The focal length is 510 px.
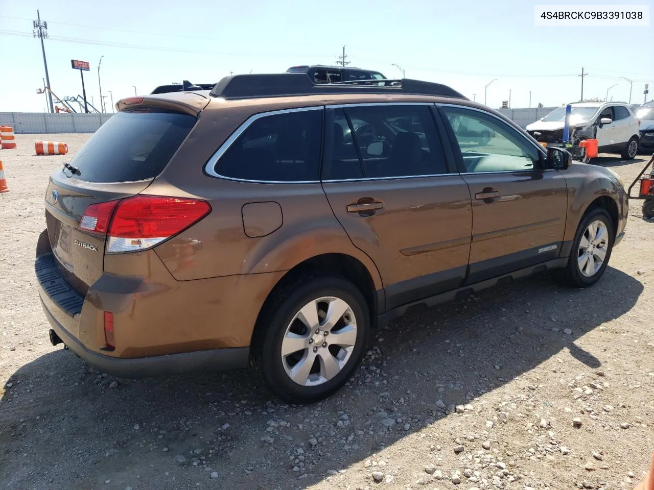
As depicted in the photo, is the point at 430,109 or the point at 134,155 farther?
the point at 430,109

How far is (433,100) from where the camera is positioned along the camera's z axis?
3729 mm

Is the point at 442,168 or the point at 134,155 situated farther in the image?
the point at 442,168

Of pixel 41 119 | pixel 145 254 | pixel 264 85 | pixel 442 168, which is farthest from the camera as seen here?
pixel 41 119

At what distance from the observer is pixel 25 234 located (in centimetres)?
680

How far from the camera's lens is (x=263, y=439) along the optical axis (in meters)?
2.77

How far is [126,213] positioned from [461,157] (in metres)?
2.40

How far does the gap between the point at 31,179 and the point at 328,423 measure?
463 inches

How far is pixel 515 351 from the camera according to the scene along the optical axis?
371 centimetres

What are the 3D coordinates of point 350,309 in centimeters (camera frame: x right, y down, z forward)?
(14, 40, 310)

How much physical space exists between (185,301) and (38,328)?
7.41ft

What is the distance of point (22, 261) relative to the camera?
5.66 metres

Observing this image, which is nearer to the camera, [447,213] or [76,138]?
[447,213]

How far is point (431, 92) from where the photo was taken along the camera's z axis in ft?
12.6

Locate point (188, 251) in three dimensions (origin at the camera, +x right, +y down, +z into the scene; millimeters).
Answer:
(-675, 31, 2459)

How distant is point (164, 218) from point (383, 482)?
65.4 inches

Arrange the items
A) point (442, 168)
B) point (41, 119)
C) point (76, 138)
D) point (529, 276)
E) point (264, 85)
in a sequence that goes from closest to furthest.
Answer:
1. point (264, 85)
2. point (442, 168)
3. point (529, 276)
4. point (76, 138)
5. point (41, 119)

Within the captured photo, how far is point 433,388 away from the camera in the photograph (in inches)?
128

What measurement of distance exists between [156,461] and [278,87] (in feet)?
7.23

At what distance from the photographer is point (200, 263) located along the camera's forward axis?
2494 mm

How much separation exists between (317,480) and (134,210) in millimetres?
1576

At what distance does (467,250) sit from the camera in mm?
3699

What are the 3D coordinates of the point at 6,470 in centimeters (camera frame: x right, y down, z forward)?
(-160, 113, 253)
